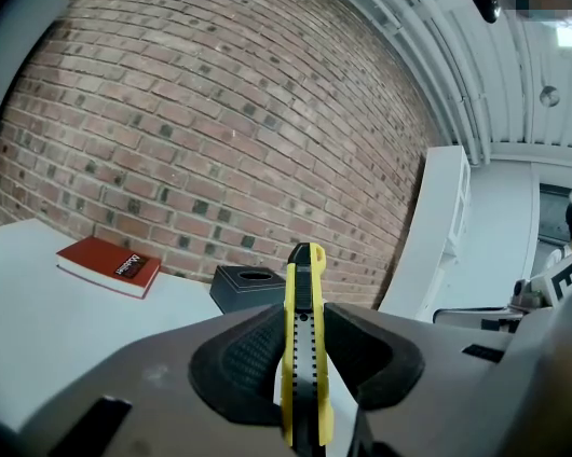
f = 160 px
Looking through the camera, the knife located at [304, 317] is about 11 cm away.
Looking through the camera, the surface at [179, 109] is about 37 cm away.
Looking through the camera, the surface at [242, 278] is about 42 cm away.
